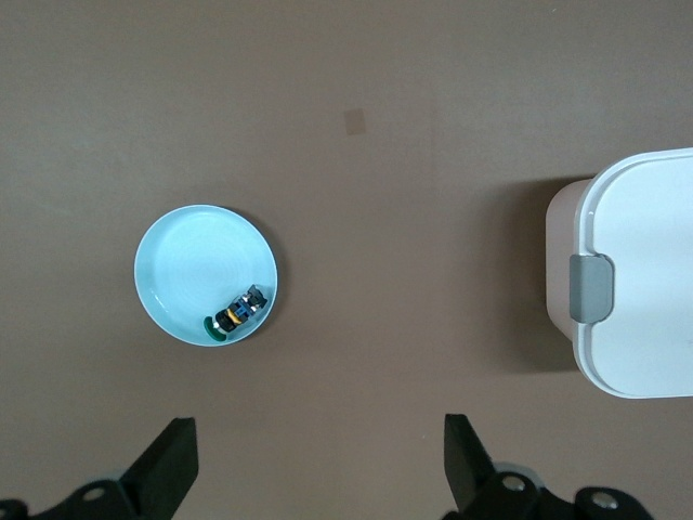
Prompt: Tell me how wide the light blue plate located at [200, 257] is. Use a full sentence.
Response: Side to side, the width of the light blue plate located at [200, 257] is about 0.183 metres.

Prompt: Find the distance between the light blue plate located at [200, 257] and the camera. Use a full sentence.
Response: From where the picture was taken, the light blue plate located at [200, 257] is about 0.547 metres away.

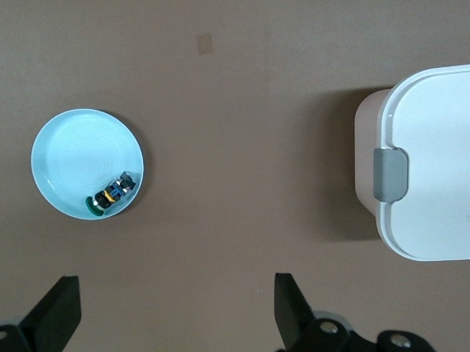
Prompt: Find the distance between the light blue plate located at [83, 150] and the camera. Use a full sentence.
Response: From where the picture was taken, the light blue plate located at [83, 150] is about 0.547 metres away.

